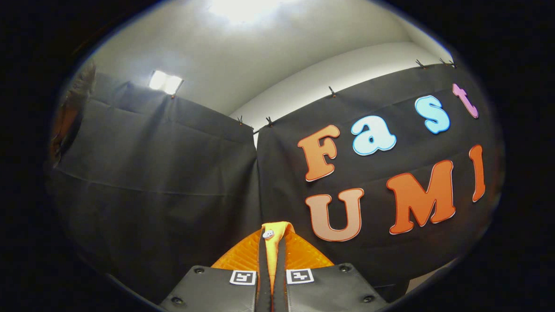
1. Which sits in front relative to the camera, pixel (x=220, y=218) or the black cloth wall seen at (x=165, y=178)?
the black cloth wall seen at (x=165, y=178)
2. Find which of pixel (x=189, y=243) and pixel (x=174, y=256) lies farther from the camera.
pixel (x=189, y=243)
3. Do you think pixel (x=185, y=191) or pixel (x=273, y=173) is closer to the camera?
pixel (x=185, y=191)
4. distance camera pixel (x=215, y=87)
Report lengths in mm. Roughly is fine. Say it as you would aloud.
two thousand one hundred three millimetres
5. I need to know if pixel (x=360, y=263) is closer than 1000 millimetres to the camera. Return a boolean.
true
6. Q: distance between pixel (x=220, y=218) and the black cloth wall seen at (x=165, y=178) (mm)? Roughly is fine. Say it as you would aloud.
three hundred fifty-nine millimetres
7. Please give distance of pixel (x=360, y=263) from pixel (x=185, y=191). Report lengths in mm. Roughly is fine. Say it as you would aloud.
nine hundred eighty-two millimetres
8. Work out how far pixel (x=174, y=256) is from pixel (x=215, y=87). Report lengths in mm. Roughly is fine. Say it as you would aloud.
two thousand five hundred millimetres
